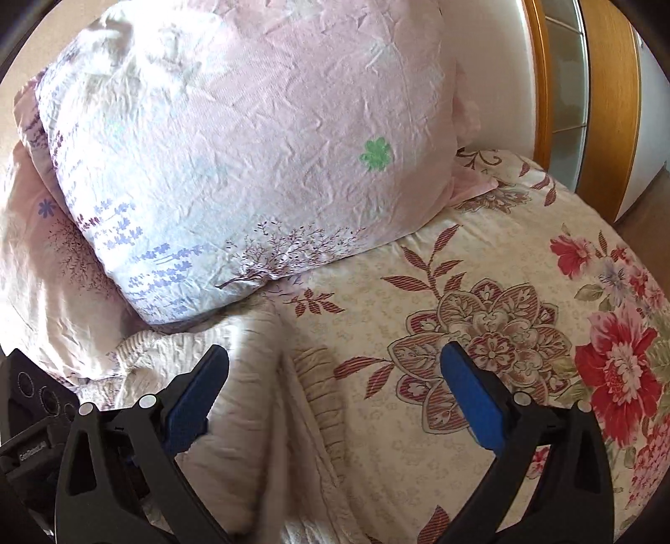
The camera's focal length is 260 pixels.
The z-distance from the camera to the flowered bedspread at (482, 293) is 18.7cm.
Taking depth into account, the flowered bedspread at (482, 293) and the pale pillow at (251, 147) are 20.0cm apart.
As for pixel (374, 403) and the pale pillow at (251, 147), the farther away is pixel (374, 403).
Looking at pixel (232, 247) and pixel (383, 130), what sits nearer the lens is pixel (383, 130).
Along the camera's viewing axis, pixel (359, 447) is 14.1cm out.
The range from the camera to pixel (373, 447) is 13.9cm.
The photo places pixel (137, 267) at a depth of 18.2cm.
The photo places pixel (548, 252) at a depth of 18.2cm.
